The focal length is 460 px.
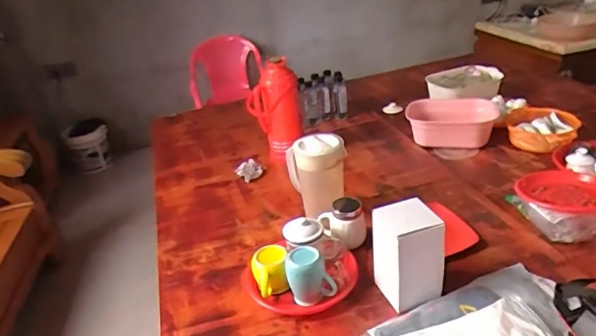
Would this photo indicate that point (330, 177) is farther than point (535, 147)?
No

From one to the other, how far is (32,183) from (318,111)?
4.265 ft

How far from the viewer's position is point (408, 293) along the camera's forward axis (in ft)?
3.14

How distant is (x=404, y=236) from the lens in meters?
0.88

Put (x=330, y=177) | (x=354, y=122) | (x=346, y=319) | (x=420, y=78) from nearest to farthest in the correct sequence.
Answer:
1. (x=346, y=319)
2. (x=330, y=177)
3. (x=354, y=122)
4. (x=420, y=78)

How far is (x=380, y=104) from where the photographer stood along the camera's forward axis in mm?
2293

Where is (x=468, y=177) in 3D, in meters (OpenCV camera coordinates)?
(0.546, 0.031, 1.484)

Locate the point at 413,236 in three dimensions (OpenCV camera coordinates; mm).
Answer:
(221, 132, 886)

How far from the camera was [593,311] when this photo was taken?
0.82 meters

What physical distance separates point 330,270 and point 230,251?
289 mm

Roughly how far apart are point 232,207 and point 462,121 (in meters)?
0.85

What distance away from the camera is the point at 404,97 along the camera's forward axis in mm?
2285

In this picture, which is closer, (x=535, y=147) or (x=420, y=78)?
(x=535, y=147)

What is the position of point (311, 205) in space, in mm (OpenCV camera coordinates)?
(36, 102, 1278)

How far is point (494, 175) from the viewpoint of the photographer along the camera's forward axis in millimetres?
1463

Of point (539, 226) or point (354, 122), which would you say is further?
point (354, 122)

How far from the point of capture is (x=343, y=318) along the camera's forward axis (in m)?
0.97

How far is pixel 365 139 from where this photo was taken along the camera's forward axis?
171.1 centimetres

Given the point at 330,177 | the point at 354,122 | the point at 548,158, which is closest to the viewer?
the point at 330,177

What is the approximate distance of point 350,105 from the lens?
7.434ft

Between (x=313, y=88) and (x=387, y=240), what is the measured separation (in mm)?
1072

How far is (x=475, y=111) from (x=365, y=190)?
21.57 inches

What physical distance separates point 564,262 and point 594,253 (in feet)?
0.31
